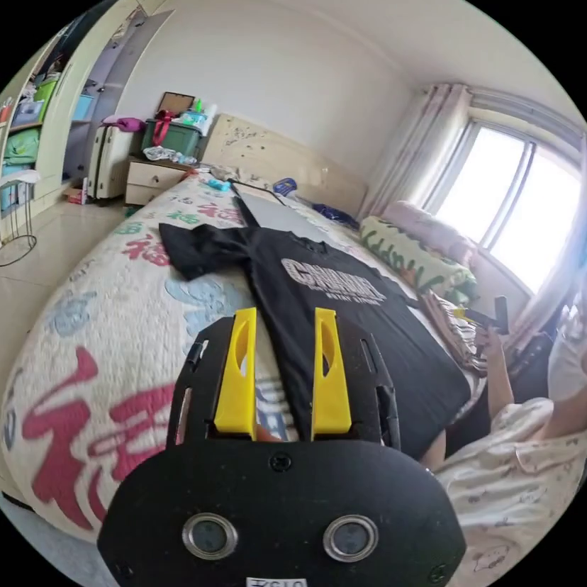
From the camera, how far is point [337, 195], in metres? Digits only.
4.119
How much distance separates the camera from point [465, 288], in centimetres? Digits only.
165.0
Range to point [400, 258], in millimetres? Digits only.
2270
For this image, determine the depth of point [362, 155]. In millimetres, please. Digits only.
3703
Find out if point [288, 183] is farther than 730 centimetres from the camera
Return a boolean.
False
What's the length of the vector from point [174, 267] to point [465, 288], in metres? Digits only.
2.454
